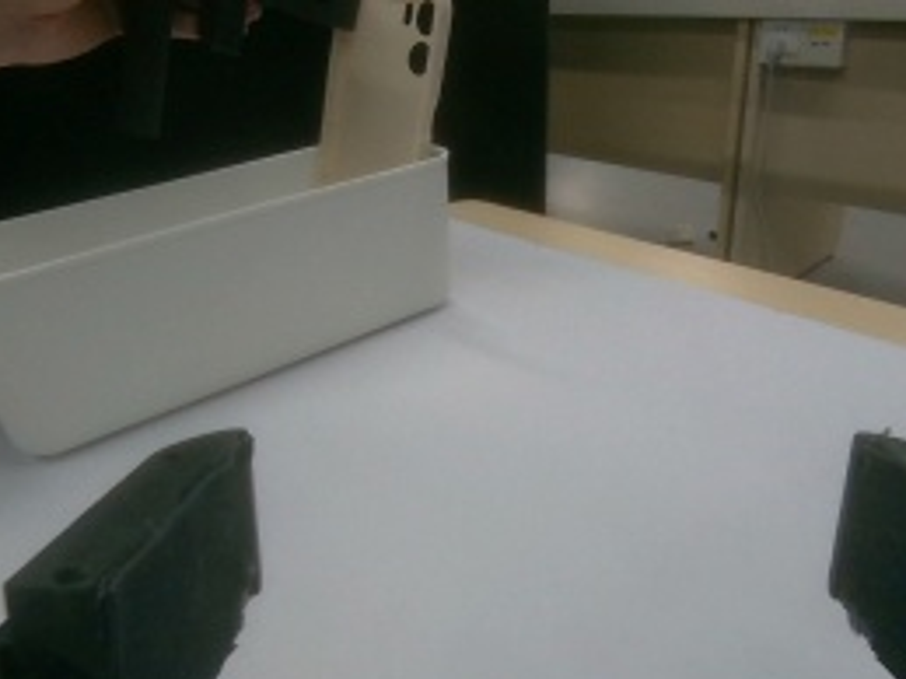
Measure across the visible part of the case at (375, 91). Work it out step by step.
True size ≈ 6.7 cm
Edge pixels: (326, 85), (433, 98)
Size in pixels = sqrt((433 - 326)^2 + (98 - 85)^2) = 108 px
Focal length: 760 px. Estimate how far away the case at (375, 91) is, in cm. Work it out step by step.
Depth = focal length * true size / size in pixels = 760 * 6.7 / 108 = 47.1 cm
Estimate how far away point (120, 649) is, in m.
0.063
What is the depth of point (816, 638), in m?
0.247
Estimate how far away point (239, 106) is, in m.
0.995
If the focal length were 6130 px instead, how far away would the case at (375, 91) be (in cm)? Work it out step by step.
Depth = focal length * true size / size in pixels = 6130 * 6.7 / 108 = 380.3 cm
